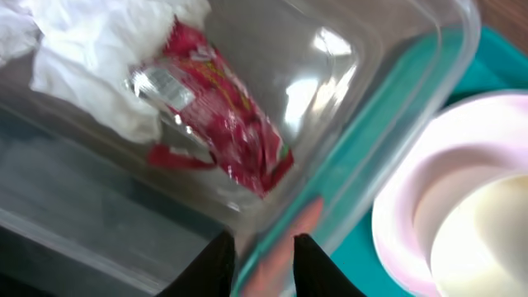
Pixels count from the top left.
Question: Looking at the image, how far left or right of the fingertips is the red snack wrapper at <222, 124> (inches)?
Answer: 1.2 in to the left

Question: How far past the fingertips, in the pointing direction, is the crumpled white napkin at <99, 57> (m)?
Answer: 0.107 m

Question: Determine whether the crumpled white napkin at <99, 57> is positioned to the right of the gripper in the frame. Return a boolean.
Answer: False

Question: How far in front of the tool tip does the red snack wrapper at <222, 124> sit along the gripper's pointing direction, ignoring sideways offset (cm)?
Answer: 10.8 cm

